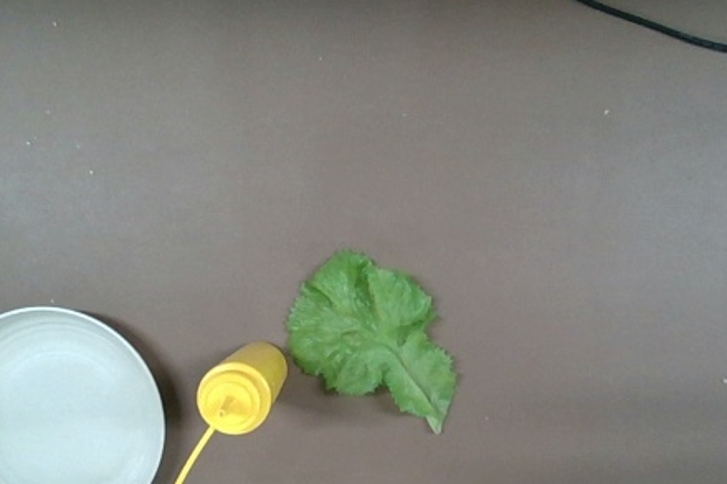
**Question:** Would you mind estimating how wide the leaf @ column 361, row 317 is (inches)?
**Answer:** Approximately 5.6 inches

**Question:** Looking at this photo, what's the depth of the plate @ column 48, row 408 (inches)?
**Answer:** Approximately 21.8 inches

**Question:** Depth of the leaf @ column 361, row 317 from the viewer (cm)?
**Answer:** Approximately 53.4 centimeters

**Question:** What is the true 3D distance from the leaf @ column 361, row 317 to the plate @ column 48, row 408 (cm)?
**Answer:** Approximately 28.3 centimeters

